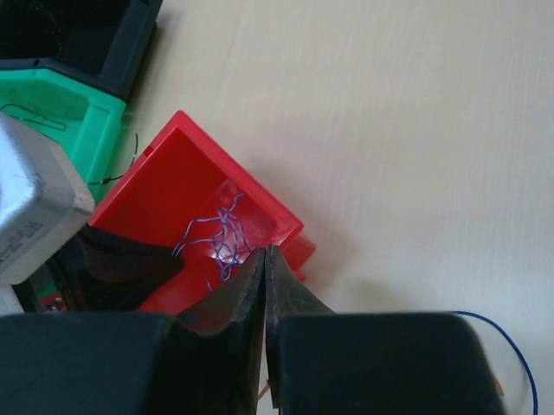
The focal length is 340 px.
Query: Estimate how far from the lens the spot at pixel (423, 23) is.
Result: Approximately 256mm.
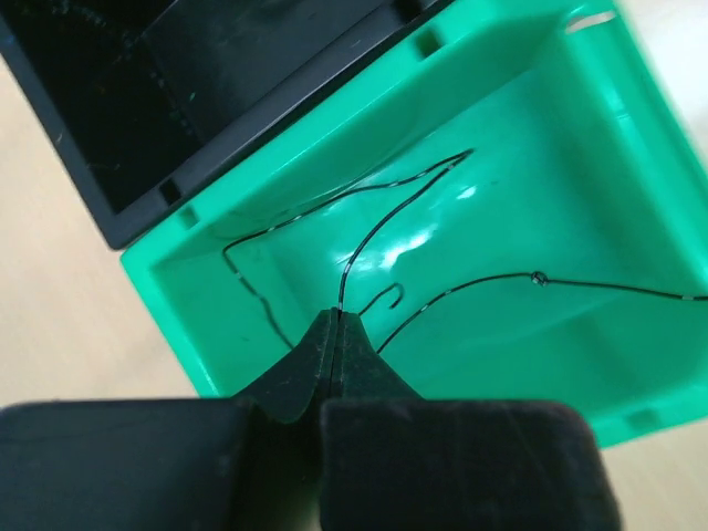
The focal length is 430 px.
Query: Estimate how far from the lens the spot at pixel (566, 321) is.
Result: Approximately 180mm.
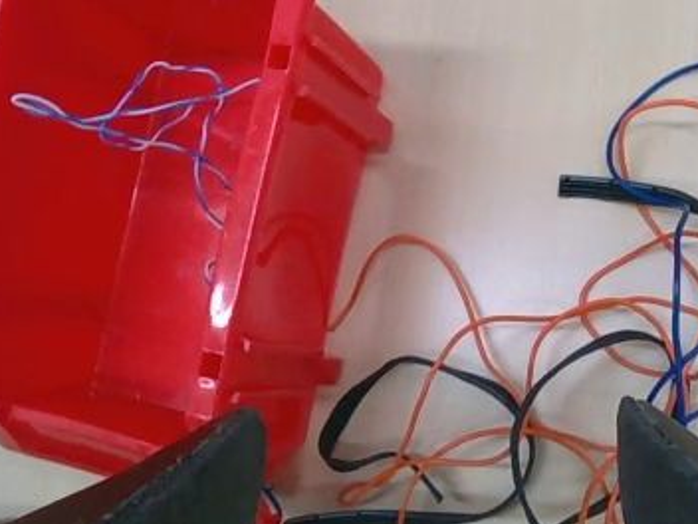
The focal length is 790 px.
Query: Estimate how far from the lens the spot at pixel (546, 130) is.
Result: Approximately 272mm.
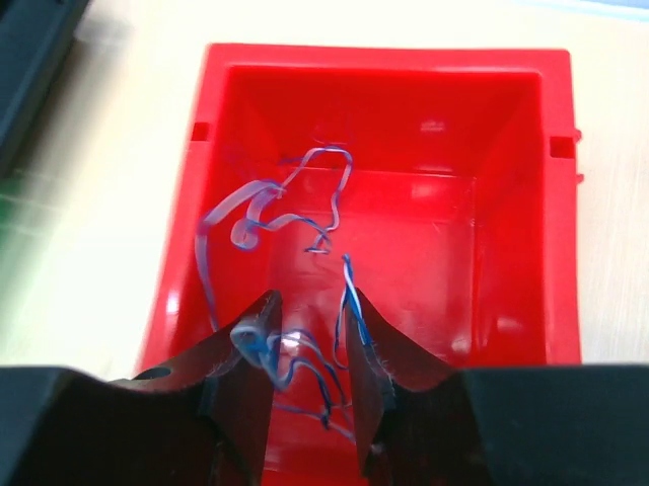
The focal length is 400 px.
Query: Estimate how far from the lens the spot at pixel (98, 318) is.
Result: Approximately 198mm.
